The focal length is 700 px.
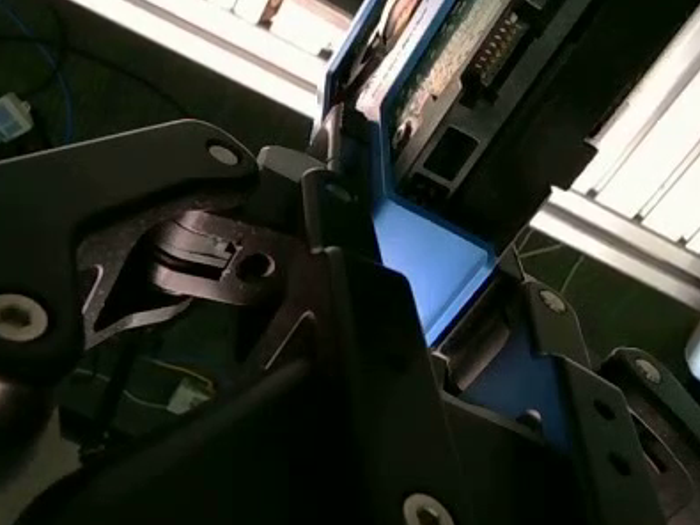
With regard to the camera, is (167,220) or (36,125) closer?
(167,220)

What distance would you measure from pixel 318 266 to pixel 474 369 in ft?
0.14

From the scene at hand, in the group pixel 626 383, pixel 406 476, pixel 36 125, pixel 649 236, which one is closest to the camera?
pixel 406 476

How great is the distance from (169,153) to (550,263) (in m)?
1.50

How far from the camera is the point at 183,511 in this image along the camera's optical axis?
64 mm

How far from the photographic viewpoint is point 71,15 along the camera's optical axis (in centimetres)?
121.7

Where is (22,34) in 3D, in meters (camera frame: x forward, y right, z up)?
(1.234, -0.592, 0.411)

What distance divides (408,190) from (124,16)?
1.082 feet

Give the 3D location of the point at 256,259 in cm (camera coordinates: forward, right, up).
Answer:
(11.2, -1.5, 0.1)

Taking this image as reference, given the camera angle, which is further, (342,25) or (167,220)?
(342,25)

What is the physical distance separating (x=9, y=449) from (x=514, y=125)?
9.3cm

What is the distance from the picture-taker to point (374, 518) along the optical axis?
0.212 ft

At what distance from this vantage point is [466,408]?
95 mm

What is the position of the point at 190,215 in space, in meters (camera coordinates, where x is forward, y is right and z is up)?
(0.104, -0.024, 0.007)

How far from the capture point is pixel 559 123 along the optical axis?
0.12 meters

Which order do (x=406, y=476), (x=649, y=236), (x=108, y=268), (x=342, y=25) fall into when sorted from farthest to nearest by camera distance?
(x=649, y=236) > (x=342, y=25) > (x=108, y=268) > (x=406, y=476)

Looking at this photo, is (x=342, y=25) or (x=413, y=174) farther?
(x=342, y=25)

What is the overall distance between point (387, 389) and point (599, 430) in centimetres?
3.3

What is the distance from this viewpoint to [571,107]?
0.12m

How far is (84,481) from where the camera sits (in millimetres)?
62

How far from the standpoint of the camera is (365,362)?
0.08 metres

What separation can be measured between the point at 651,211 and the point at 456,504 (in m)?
0.45

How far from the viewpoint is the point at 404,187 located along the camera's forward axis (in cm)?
13.1
